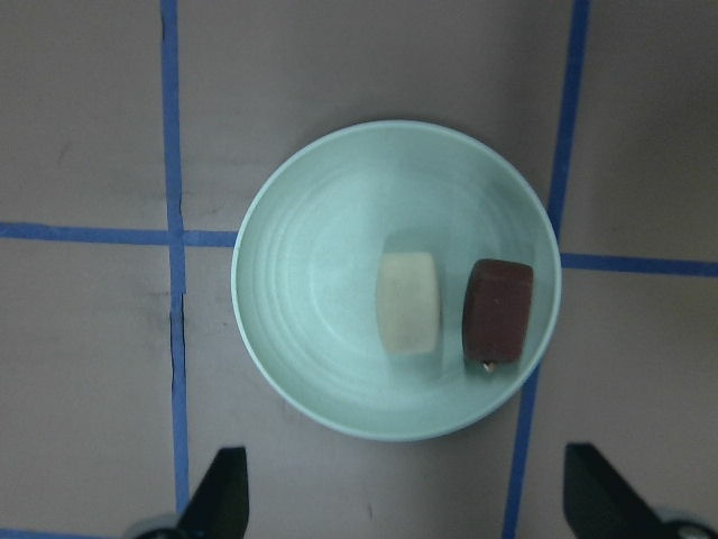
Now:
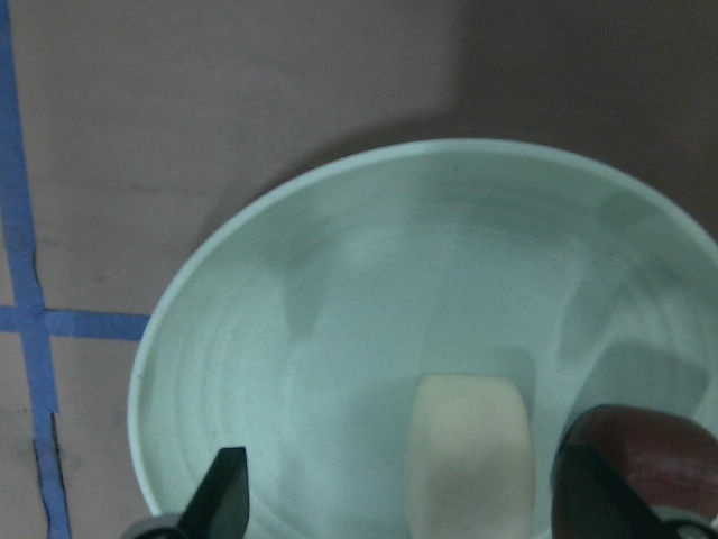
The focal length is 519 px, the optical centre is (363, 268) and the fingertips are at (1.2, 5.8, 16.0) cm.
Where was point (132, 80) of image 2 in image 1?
[231, 110]
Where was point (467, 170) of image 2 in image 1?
[392, 139]
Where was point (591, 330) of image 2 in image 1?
[470, 224]
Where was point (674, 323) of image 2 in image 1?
[512, 218]
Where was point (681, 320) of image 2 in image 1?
[515, 216]
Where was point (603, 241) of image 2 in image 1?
[467, 175]
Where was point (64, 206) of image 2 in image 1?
[197, 173]
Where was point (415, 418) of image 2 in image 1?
[379, 276]
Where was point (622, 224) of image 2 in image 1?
[474, 165]
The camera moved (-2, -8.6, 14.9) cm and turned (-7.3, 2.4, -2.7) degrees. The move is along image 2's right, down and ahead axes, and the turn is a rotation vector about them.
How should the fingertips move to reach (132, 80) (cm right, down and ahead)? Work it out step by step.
Match in image 1: (231, 110)
Lens distortion: small
Without the rotation = (231, 110) rotated by (7.3, -2.4, 2.7) degrees = (210, 25)
Shift in x = 210 − 132 = 78 px
Pixels from centre = 210 − 363 = -153 px
Depth = (focal length × move right − pixels from centre × move ahead) / shift = (519 × (-2) − (-153) × 14.9) / 78 = (-1038 − (-2279.7)) / 78 = 1241.7 / 78 = 15.9 cm
Right of the camera = (x − centre x) × depth / focal length = (132 − 363) × 15.9 / 519 = -7.1 cm
Down from the camera = (y − centre y) × depth / focal length = (80 − 268) × 15.9 / 519 = -5.8 cm
From the fingertips = (right, down, depth) − fingertips = (-7.1, -5.8, 15.9) − (1.2, 5.8, 16.0) = (-8.3, -11.6, -0.1) cm
Between the fingers? no
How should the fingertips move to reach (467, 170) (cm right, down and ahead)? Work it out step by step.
Match in image 1: (392, 139)
Lens distortion: small
Without the rotation = (392, 139) rotated by (7.3, -2.4, 2.7) degrees = (379, 67)
Shift in y = 67 − 170 = -103 px
Pixels from centre = 67 − 268 = -201 px
Depth = (focal length × move down − pixels from centre × move ahead) / shift = (519 × (-8.6) − (-201) × 14.9) / (-103) = (-4463.4 − (-2994.9)) / (-103) = -1468.5 / (-103) = 14.3 cm
Right of the camera = (x − centre x) × depth / focal length = (467 − 363) × 14.3 / 519 = 2.9 cm
Down from the camera = (y − centre y) × depth / focal length = (170 − 268) × 14.3 / 519 = -2.7 cm
From the fingertips = (right, down, depth) − fingertips = (2.9, -2.7, 14.3) − (1.2, 5.8, 16.0) = (1.7, -8.5, -1.7) cm
Between the fingers? no
